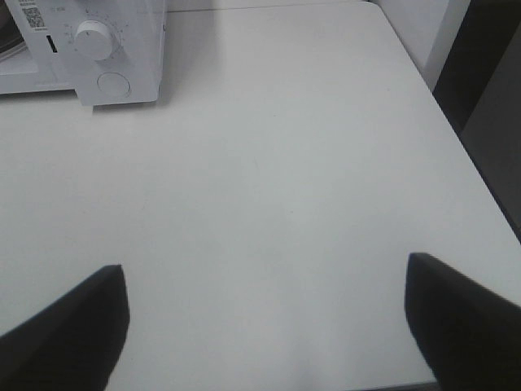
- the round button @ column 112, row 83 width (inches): 1.4
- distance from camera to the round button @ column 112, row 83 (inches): 18.8
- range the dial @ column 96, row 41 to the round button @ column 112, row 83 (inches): 2.6
